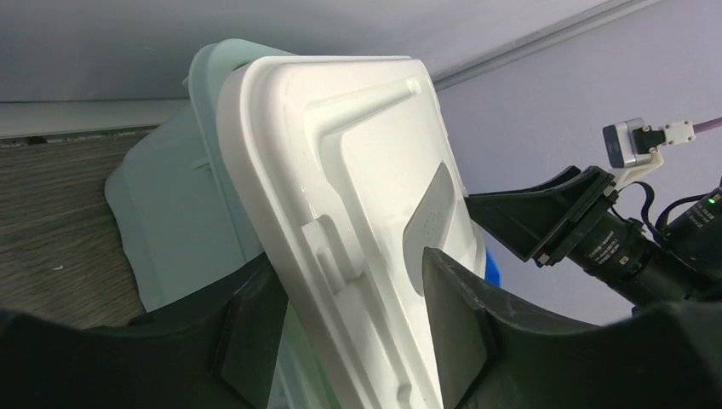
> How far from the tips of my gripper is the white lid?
42 mm
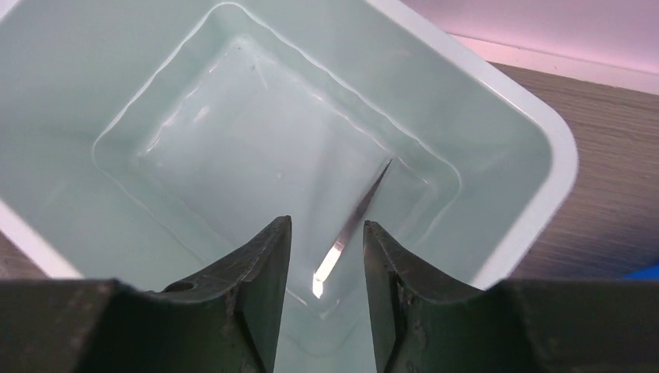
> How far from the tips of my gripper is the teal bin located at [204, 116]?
217 mm
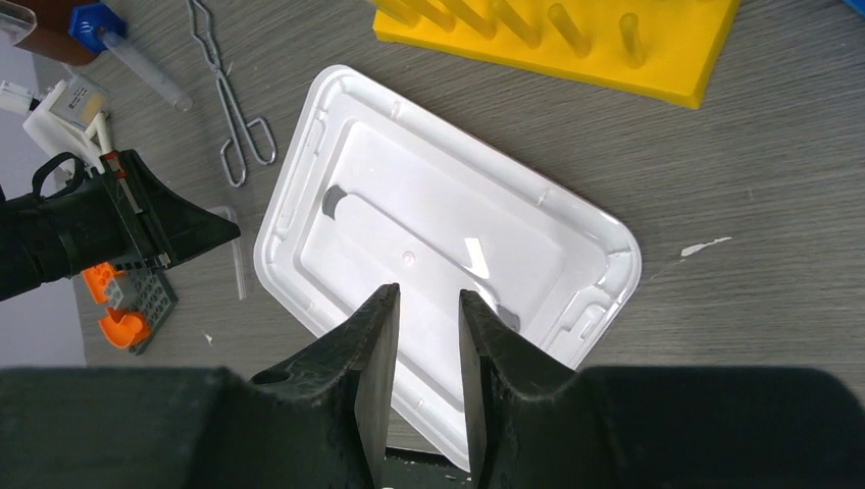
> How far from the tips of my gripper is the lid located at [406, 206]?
209 mm
